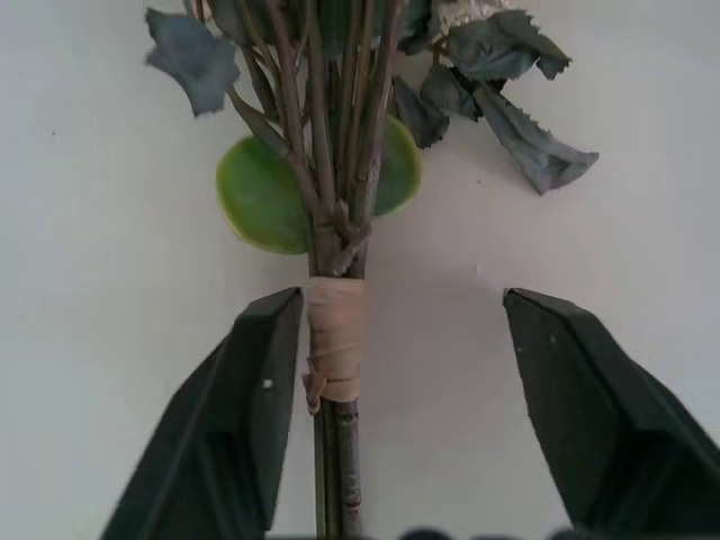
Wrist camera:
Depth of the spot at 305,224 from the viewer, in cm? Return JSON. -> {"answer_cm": 10.7}
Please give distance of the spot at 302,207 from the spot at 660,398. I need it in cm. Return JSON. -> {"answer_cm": 8.0}
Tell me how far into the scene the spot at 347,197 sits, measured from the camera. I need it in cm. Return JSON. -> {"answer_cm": 10.4}
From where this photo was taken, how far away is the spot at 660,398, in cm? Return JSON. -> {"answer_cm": 6.4}
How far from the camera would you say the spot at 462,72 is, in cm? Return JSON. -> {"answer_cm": 11.3}
